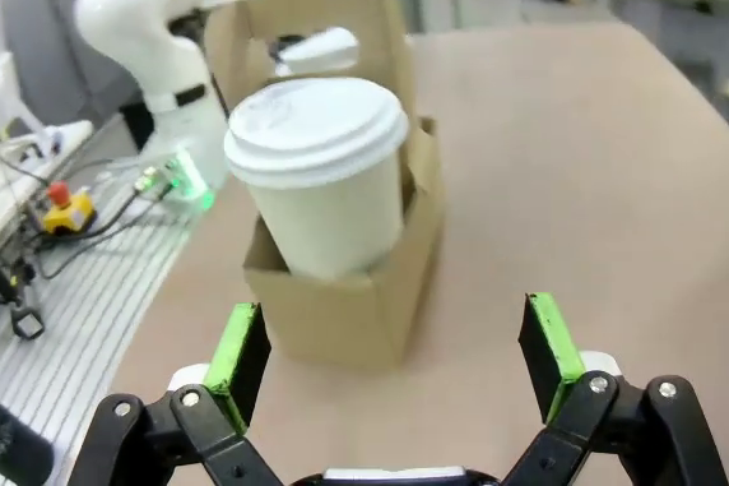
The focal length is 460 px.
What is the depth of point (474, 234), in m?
0.38
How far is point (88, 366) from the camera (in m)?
0.51
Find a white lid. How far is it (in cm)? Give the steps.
Location: (311, 132)
Endpoints: (225, 143), (407, 120)
Size in the image = sqrt((407 - 225)^2 + (143 - 120)^2) = 183 px
Physical size: about 9.0 cm
Depth = focal length * physical size / size in the image = 460 * 9.0 / 183 = 22.6 cm
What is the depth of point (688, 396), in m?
0.08
